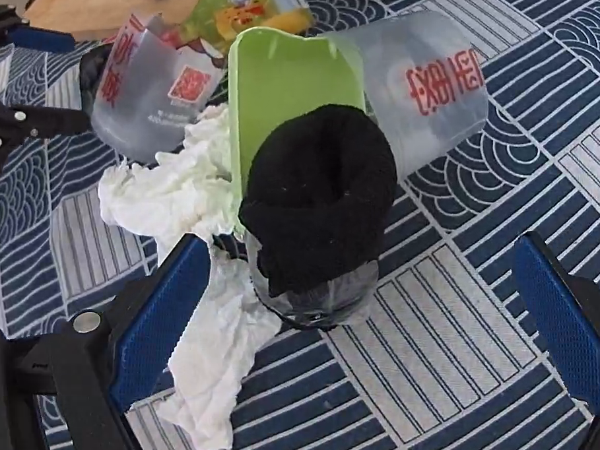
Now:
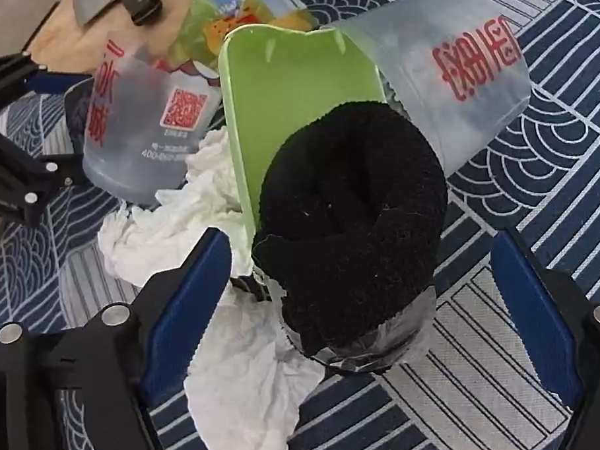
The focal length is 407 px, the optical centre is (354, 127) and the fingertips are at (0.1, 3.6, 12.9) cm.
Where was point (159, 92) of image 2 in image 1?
[169, 66]
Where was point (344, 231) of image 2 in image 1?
[313, 206]
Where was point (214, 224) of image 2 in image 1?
[204, 187]
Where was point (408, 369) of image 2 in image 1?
[349, 331]
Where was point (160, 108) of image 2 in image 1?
[169, 81]
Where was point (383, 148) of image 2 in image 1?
[353, 145]
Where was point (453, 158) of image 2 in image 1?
[409, 161]
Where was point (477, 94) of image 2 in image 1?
[438, 112]
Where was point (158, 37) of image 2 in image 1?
[169, 9]
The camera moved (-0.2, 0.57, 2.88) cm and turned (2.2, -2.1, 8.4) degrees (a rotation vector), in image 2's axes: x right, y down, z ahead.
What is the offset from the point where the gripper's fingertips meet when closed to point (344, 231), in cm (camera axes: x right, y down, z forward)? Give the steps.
Match in image 1: (313, 206)
Lens distortion: small
With the camera's turn undone = (313, 206) rotated by (-2.2, 2.1, -8.4) degrees = (341, 226)
Shift in y = 226 − 231 = -5 px, too small to triangulate
Estimated depth ≈ 9.9 cm
Right of the camera = (x − centre x) × depth / focal length = (344 − 354) × 9.9 / 407 = -0.2 cm
Down from the camera = (y − centre y) × depth / focal length = (231 − 127) × 9.9 / 407 = 2.5 cm
Offset = (right, down, depth) − fingertips = (-0.2, 2.5, 9.9) − (0.1, 3.6, 12.9) = (-0.3, -1.1, -3.0) cm
If I closed now, would that point be between the fingertips? maybe
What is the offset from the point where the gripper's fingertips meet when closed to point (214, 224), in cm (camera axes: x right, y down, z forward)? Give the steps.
Match in image 1: (204, 187)
Lens distortion: small
With the camera's turn undone = (204, 187) rotated by (-2.2, 2.1, -8.4) degrees = (231, 222)
Shift in x = 231 − 214 = 17 px
Pixels from centre = 231 − 354 = -123 px
Depth = (focal length × move right − pixels from centre × move ahead) / shift = (407 × (-0.2) − (-123) × 2.88) / 17 = (-81.4 − (-354.24)) / 17 = 272.84 / 17 = 16.0 cm
Right of the camera ≈ -5.9 cm
Down from the camera ≈ 4.1 cm
Offset = (right, down, depth) − fingertips = (-5.9, 4.1, 16.0) − (0.1, 3.6, 12.9) = (-6.0, 0.5, 3.1) cm
If I closed now, would that point be between the fingertips? no
